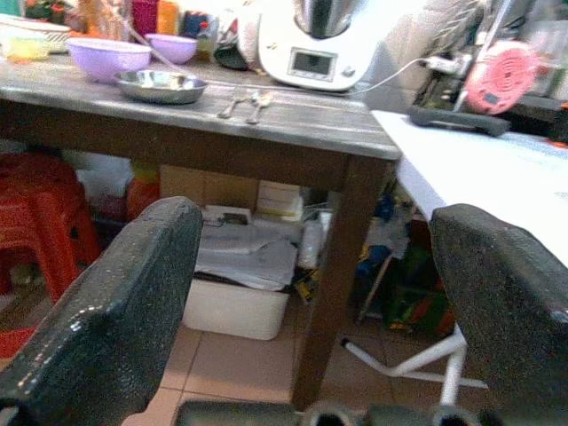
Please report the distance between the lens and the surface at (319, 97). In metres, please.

0.87 metres

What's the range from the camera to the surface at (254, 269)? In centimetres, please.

100 centimetres

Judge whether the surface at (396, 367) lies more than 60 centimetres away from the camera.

Yep

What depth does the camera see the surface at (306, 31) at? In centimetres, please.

91 centimetres

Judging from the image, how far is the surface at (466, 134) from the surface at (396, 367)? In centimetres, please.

56 centimetres

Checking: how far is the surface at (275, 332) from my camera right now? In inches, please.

44 inches

